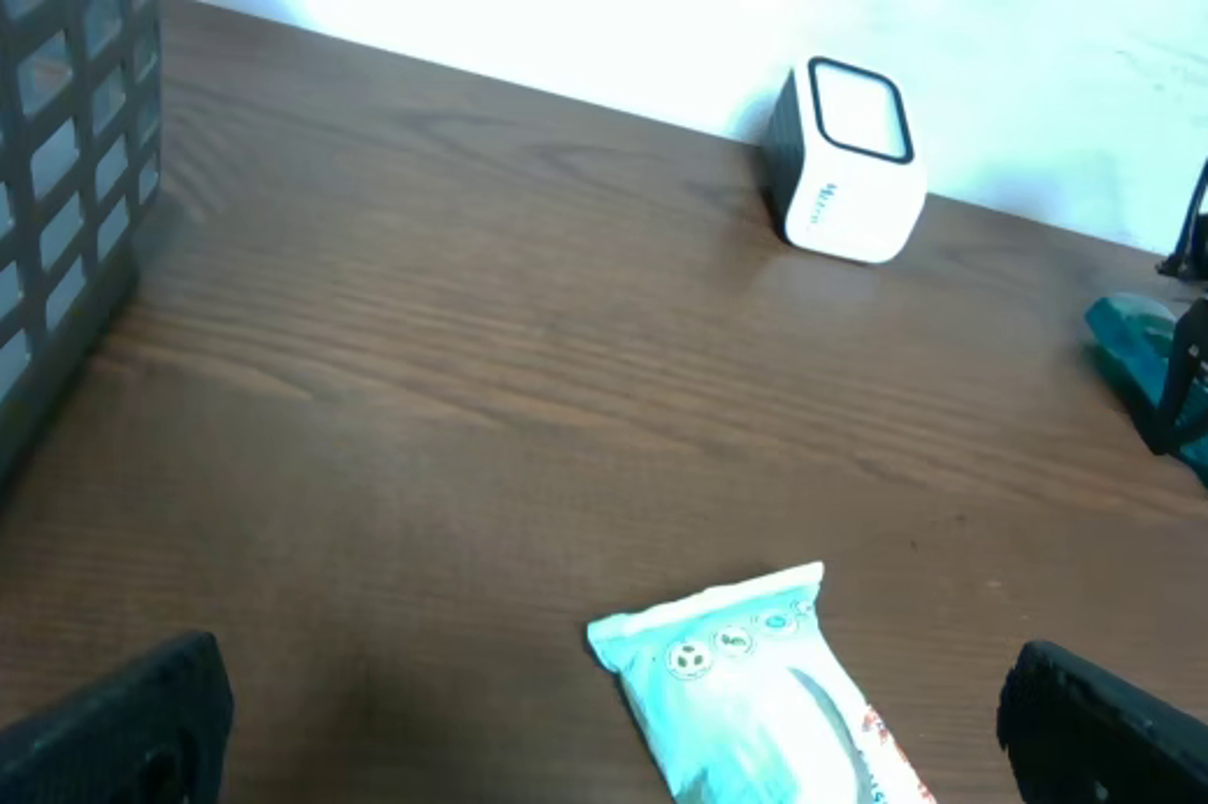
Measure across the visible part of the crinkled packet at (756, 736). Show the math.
Actual size ≈ 6.2 cm
Opposite edges: (667, 783), (855, 686)
Apparent size = √((855 − 667)² + (783 − 686)²) = 212 px
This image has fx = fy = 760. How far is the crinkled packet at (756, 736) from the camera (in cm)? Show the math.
Depth = focal length × actual size ÷ apparent size = 760 × 6.2 ÷ 212 = 22.2 cm
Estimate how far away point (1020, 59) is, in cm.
56.8
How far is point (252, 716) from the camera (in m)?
0.204
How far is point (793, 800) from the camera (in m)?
0.198
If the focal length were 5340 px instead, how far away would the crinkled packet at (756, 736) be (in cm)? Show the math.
Depth = focal length × actual size ÷ apparent size = 5340 × 6.2 ÷ 212 = 156.2 cm
